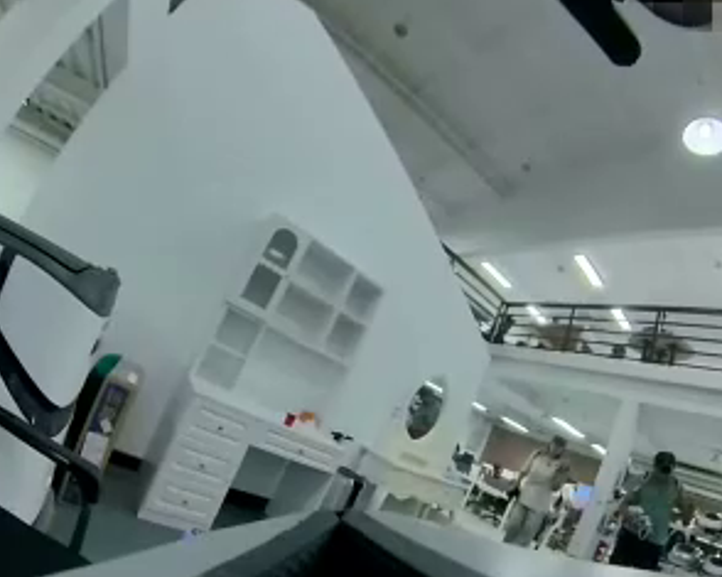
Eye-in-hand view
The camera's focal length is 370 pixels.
How distant is the surface at [298, 30] from the surface at [256, 416]? Measure in m. Digits only. -> 2.79
If I'm looking through this camera, how far away is the surface at [256, 416]? Measure in m. Digits only. -> 1.77
Looking at this photo, what's the depth of the surface at [236, 259]? Measure in m. Digits only. -> 2.29
What distance is the surface at [170, 182] from the camera at? Measure in m. Digits only. -> 2.09
Is the surface at [38, 109] more distant from the camera than 2 m? Reply YES or NO. -> YES
Tell me if the surface at [40, 185] is farther away than the surface at [396, 45]. Reply YES or NO. -> NO
Please tell me the depth of the surface at [298, 30] as seen from the camera. Measure in m. Digits only. -> 2.58
What's the as-the-crow-flies distance from the surface at [40, 185] to the surface at [396, 45]? Measure in m. Digits only. -> 5.31
